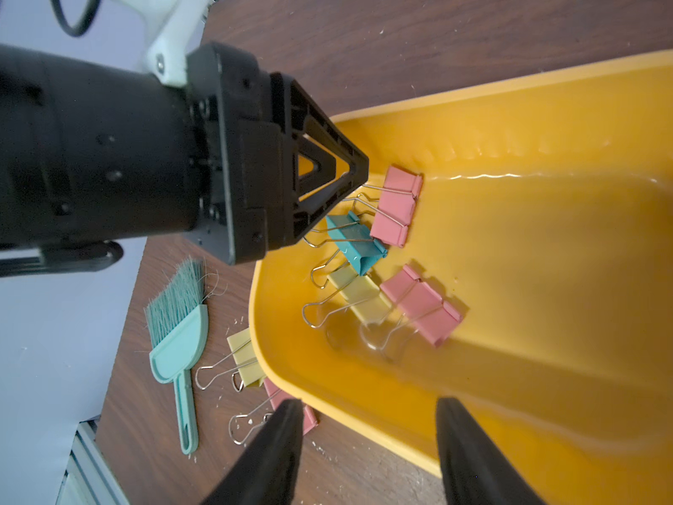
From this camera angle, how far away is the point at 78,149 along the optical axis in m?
0.092

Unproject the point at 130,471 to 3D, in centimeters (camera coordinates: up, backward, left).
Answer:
(-26.7, -38.6, 26.7)

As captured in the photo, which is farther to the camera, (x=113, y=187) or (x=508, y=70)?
(x=508, y=70)

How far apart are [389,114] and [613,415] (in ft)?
0.619

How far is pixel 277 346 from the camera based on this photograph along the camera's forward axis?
7.81 inches

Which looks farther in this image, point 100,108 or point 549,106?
point 549,106

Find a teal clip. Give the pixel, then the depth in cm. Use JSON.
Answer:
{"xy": [358, 242], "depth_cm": 22.2}

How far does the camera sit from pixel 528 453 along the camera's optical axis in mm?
124

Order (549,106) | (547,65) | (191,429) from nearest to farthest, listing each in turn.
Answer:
(549,106), (547,65), (191,429)

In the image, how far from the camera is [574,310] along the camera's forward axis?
14.7cm

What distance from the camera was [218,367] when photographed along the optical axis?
1.047 feet

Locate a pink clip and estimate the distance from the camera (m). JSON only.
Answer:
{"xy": [397, 206], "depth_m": 0.212}

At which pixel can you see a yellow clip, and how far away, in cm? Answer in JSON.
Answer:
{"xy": [359, 291], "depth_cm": 21.2}

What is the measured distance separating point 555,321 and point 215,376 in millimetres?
318

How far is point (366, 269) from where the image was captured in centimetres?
22.0

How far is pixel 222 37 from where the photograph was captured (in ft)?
1.660

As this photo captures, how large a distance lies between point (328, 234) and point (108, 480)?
18.69 inches

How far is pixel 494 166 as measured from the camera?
181 millimetres

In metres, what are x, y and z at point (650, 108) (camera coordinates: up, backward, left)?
(0.057, -0.111, -0.133)

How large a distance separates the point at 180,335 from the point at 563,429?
1.271ft
